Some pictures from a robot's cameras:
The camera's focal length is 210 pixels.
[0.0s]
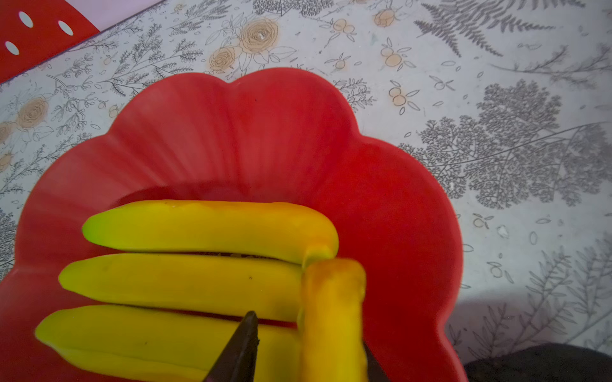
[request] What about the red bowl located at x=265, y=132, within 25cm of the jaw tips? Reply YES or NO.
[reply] YES
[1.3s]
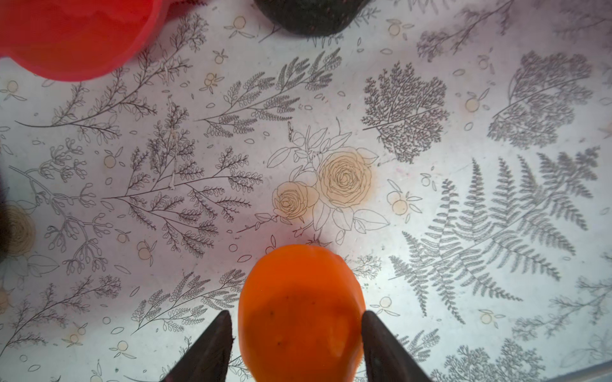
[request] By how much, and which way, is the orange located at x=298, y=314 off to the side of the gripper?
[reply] It's 0.1cm right.
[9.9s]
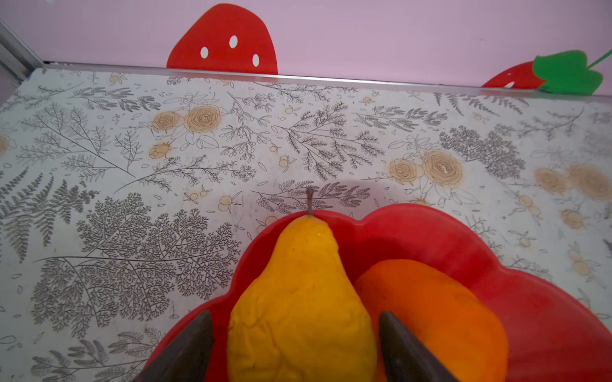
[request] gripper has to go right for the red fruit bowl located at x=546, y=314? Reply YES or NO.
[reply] YES
